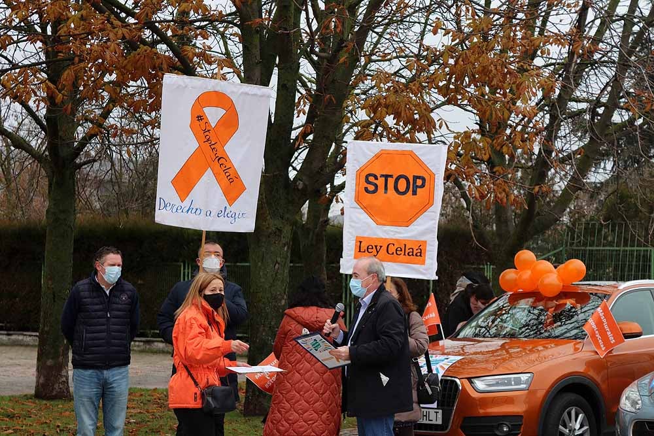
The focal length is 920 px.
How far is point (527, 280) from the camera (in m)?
9.938
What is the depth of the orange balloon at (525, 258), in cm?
1041.4
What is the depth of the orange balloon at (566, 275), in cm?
970.3
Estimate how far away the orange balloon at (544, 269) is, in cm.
978.9
